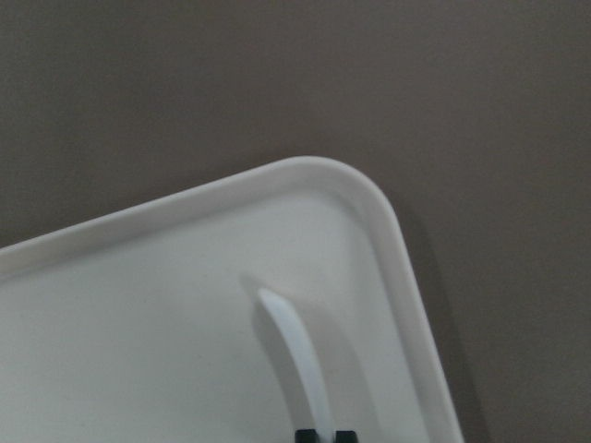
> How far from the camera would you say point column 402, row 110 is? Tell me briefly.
Along the camera's viewing axis, point column 402, row 110 is 0.170 m out.
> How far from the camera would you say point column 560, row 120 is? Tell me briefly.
Along the camera's viewing axis, point column 560, row 120 is 0.167 m out.
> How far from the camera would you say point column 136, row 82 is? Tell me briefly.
Along the camera's viewing axis, point column 136, row 82 is 0.176 m out.
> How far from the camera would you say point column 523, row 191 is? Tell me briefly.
Along the camera's viewing axis, point column 523, row 191 is 0.166 m out.
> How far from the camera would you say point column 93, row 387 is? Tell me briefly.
Along the camera's viewing axis, point column 93, row 387 is 0.170 m out.
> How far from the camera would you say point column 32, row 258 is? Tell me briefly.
Along the camera's viewing axis, point column 32, row 258 is 0.171 m out.
